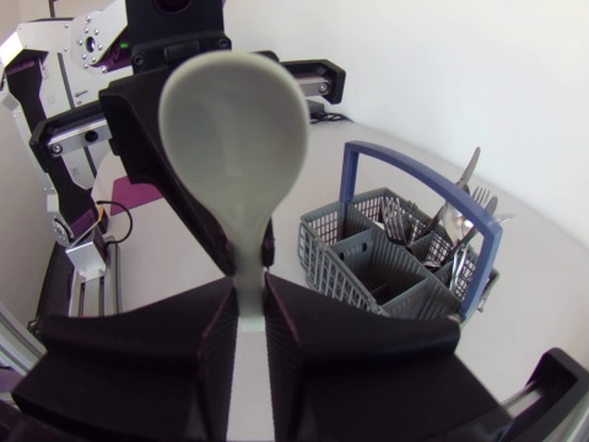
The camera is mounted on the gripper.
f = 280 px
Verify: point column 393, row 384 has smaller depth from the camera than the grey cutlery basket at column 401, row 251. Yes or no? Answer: Yes.
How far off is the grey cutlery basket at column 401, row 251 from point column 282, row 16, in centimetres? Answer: About 134.0 centimetres.
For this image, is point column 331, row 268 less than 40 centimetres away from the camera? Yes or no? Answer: Yes.
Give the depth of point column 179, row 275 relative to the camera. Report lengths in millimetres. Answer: About 440 millimetres.
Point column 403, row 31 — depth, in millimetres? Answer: About 670 millimetres.
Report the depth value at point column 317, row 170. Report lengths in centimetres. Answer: About 72.5 centimetres.
